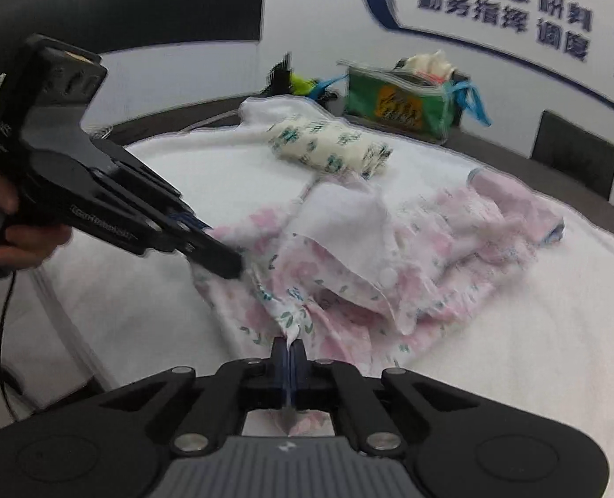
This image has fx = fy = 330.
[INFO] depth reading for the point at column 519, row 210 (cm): 40.9
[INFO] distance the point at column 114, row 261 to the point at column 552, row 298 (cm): 46.6
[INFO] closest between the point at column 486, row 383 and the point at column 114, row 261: point at column 486, row 383
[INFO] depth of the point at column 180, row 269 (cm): 27.8
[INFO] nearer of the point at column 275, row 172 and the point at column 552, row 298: point at column 552, row 298
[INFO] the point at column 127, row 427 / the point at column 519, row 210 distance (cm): 50.9
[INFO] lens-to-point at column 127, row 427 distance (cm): 5.2
